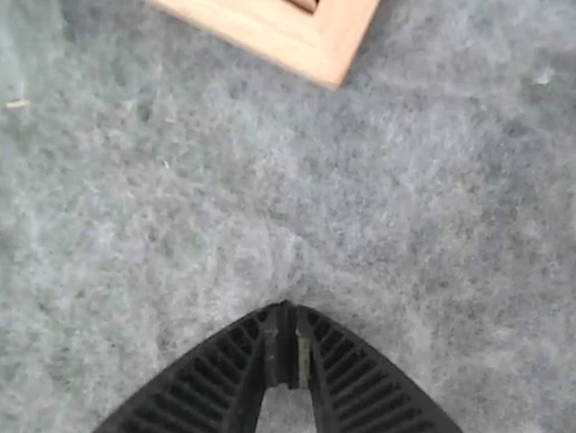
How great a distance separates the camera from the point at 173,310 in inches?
4.63

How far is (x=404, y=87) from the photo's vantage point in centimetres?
11.0

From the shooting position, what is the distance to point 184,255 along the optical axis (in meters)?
0.12

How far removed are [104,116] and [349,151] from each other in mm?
50

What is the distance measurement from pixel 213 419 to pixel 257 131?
0.186ft

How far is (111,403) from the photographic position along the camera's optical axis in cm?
12.1

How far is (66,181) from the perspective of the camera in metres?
0.11

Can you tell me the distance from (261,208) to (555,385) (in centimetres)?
8.5

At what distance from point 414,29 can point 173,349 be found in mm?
86

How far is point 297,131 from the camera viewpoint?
0.11 metres

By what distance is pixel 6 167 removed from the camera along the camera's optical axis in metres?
0.11

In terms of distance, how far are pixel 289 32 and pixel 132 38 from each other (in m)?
0.03

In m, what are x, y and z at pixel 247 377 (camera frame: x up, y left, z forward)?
(-0.030, 0.008, 0.099)

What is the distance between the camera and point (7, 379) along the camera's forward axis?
11.9cm

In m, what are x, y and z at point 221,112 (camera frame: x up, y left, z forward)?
(0.021, 0.014, 0.110)

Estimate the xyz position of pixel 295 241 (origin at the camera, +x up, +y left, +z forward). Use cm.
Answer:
(-0.6, -0.2, 11.6)

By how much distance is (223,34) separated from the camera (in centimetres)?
9.8
